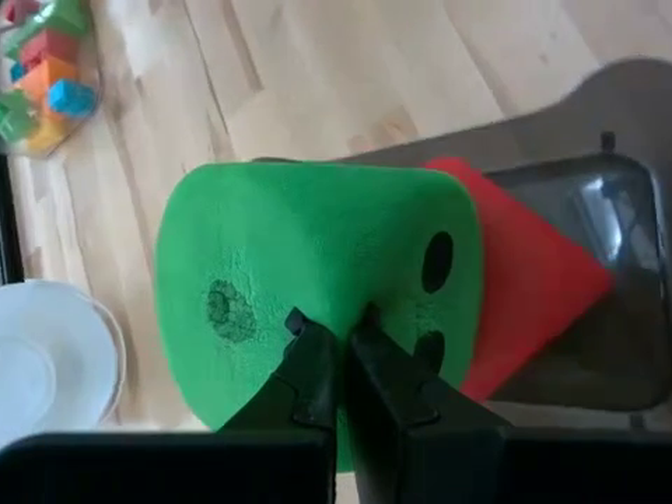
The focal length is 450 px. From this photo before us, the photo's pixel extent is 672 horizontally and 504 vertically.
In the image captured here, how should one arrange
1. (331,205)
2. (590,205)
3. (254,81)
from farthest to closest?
1. (254,81)
2. (590,205)
3. (331,205)

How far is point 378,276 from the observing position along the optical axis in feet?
0.344

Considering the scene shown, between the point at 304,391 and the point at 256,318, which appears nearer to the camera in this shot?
the point at 304,391

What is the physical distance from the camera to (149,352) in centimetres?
38.3

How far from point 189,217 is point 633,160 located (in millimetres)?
202

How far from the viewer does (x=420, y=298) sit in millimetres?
122

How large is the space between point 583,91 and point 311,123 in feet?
0.528

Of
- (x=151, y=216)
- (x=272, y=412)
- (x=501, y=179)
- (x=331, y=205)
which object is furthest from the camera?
(x=151, y=216)

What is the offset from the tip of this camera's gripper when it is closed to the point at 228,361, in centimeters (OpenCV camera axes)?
(-2.9, 1.0, 1.2)

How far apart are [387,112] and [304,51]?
0.087 meters

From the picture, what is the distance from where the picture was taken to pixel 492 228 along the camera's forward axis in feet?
0.594

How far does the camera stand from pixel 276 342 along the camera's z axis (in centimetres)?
11.0

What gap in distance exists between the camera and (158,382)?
37.3 cm

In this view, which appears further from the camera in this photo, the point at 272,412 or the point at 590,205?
the point at 590,205

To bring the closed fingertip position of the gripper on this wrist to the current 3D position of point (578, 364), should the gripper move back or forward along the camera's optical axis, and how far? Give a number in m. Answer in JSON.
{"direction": "forward", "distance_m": 0.114}

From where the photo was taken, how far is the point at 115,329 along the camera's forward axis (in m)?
0.409

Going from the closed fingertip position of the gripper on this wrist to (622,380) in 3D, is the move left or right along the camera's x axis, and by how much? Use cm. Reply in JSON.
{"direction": "right", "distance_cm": 12.8}

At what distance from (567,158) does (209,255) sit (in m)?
0.190

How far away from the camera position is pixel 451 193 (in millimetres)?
131

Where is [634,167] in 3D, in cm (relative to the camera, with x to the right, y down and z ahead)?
(13.6, -3.9, 21.9)

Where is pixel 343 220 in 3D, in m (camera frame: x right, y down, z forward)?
(0.001, -0.007, 0.106)

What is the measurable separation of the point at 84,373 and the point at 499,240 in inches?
14.59

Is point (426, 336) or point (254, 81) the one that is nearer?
point (426, 336)

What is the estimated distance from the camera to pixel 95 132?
0.457m

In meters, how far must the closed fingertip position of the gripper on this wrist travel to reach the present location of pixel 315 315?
0.013

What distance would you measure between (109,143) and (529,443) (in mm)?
490

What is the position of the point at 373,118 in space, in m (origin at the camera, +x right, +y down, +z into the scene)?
(0.023, -0.084, 0.291)
